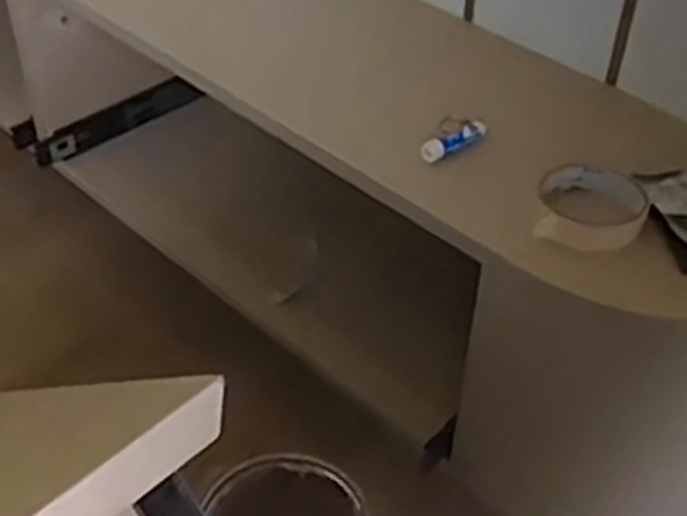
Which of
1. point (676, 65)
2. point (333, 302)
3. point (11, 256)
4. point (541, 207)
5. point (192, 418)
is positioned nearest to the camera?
point (192, 418)

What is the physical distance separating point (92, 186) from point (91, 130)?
0.109 m

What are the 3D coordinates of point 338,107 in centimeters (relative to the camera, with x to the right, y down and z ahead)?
(-0.5, -16.3, 100.4)

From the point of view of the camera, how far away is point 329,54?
42.04 inches

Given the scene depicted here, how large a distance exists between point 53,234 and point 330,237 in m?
0.408

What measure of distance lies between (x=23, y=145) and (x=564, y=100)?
677 mm

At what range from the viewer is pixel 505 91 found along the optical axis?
1.016 meters

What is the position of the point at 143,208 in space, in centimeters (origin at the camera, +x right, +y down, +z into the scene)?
(-24.1, -5.9, 113.2)

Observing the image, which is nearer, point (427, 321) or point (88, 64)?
point (427, 321)

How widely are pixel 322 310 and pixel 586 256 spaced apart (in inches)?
15.59

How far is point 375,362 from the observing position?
106.7 centimetres

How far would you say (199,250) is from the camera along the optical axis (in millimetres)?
1087

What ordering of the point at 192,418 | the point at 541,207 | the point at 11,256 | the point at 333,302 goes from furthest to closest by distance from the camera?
the point at 11,256
the point at 333,302
the point at 541,207
the point at 192,418

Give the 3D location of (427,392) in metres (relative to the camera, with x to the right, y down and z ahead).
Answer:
(0.096, 0.154, 1.064)

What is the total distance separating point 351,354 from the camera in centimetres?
106.2

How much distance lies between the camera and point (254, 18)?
3.373 feet

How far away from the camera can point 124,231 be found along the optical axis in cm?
117.7

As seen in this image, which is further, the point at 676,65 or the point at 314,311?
the point at 314,311

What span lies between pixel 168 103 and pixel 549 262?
0.613 m

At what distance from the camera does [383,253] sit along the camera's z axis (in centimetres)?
102.6

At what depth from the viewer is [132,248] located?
1.174 metres

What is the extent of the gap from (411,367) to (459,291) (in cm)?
10.9
